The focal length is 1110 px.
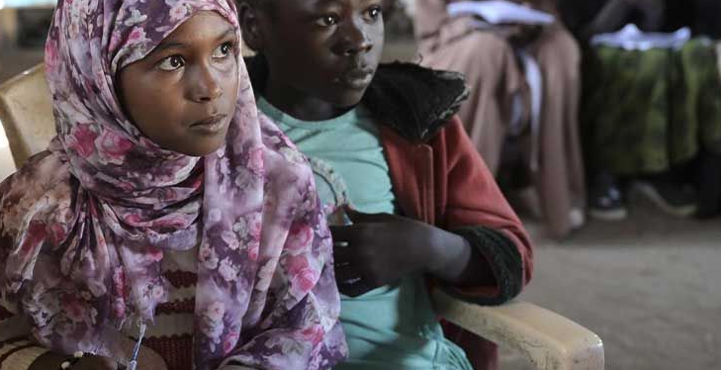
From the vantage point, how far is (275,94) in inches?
78.4

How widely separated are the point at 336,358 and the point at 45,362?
0.42 meters

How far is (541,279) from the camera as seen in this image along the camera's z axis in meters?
4.18

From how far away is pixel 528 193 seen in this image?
15.9 feet

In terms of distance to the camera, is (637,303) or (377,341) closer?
(377,341)

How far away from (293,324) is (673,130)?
362cm

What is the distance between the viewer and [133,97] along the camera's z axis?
1.46 m

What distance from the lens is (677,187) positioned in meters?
4.98

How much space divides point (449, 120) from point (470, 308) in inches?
13.2

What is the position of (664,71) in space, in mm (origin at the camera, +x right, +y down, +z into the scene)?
(1292, -482, 4774)

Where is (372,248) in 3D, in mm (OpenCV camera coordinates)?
(18, 99, 1723)

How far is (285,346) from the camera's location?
155 cm

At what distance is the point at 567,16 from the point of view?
493cm

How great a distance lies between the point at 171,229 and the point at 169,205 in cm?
3

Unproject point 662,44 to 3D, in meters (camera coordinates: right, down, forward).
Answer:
(1.32, -0.62, 4.91)

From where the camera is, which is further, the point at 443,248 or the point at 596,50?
the point at 596,50

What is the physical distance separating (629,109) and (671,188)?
1.41 ft

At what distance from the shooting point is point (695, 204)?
4892 mm

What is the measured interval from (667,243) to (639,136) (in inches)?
20.3

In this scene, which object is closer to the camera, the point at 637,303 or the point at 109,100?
the point at 109,100

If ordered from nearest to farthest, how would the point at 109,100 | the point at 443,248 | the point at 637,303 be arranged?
the point at 109,100 → the point at 443,248 → the point at 637,303

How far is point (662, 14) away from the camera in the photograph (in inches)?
196

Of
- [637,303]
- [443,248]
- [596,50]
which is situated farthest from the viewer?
[596,50]
